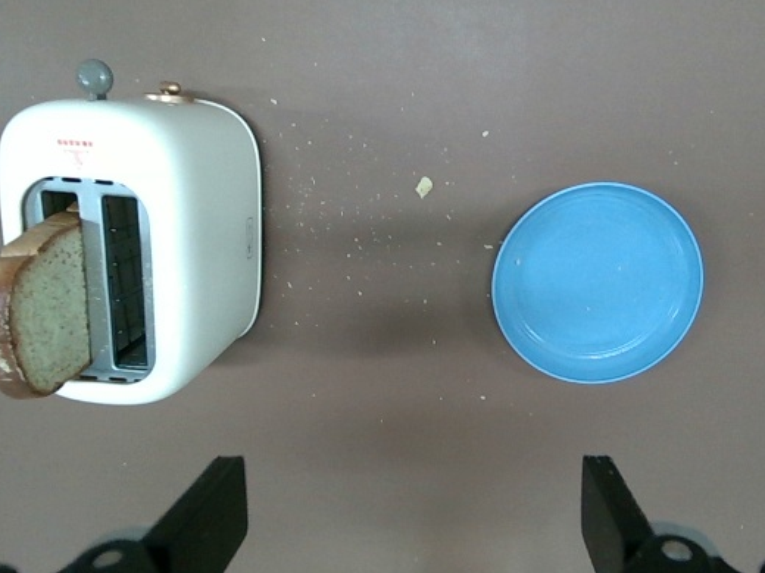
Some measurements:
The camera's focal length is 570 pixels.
Query: In the tool frame, what's the up-or-down component of the offset to the toaster @ [184, 232] from the tool axis in inches? Use a full sentence.
Result: To line the gripper up with the toaster @ [184, 232] in its own frame, it must move 2.2 inches up.
Query: The gripper needs to line up with the toaster @ [184, 232]; what side-to-side move does that take in inches? Use a full sentence.
Result: The lateral move that lines the hand up with the toaster @ [184, 232] is 7.0 inches to the left.
Query: In gripper-forward terms, how far away is the toaster @ [184, 232] from the tips in inches? Use a full sentence.
Result: The axial distance from the jaws to the toaster @ [184, 232] is 9.4 inches.
